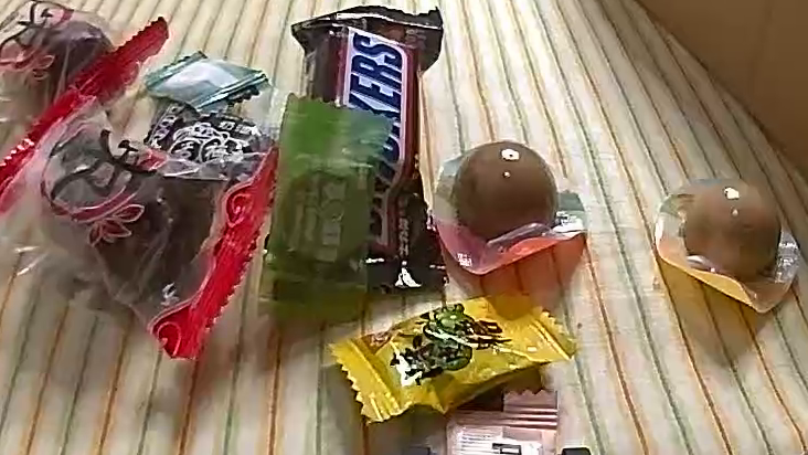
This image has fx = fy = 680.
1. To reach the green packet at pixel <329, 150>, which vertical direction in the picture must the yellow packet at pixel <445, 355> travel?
up
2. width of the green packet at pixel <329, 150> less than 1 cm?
no
